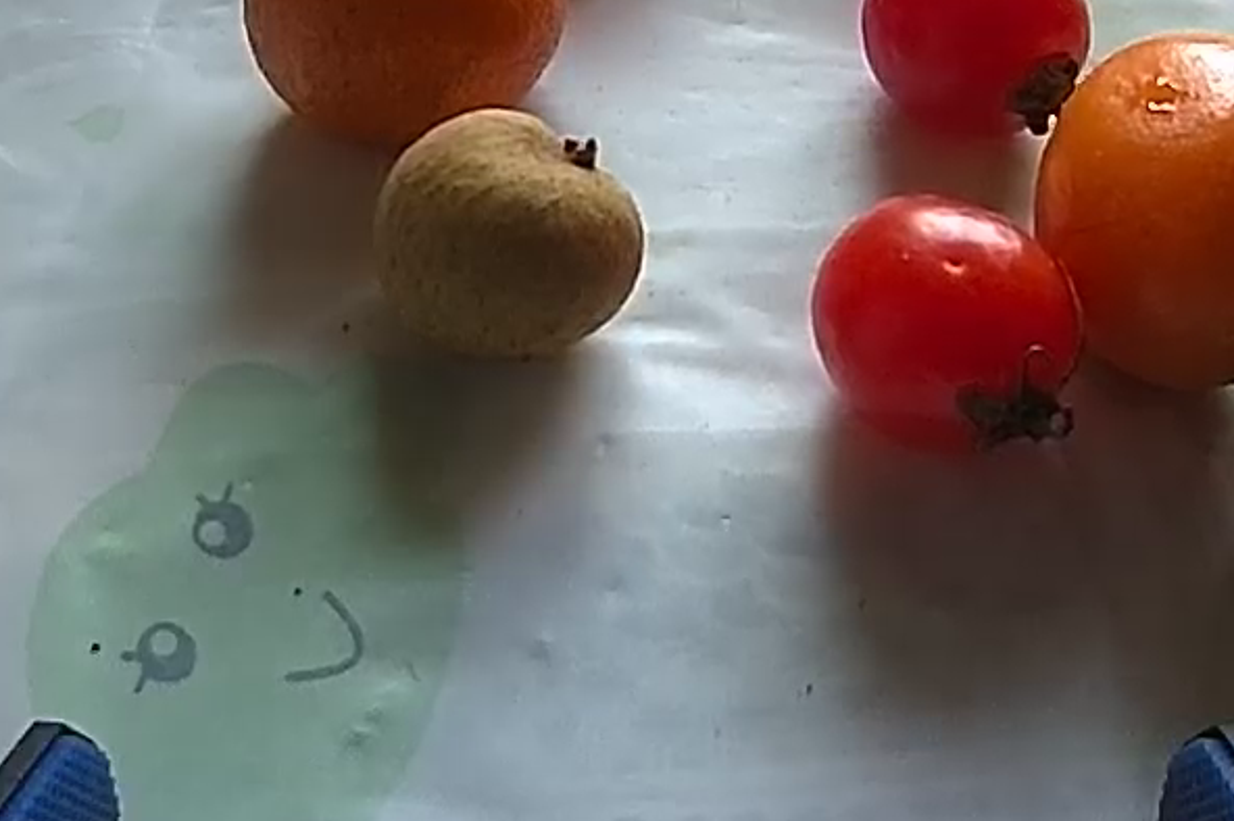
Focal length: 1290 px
Query: Would pushing the large orange near (1197, 211) toward the red tomato near (947, 321) send it rightward in this image?
Result: No
Query: To touch the large orange near (1197, 211) and then the red tomato near (947, 321), should the gripper travel to the left or right?
Result: Left
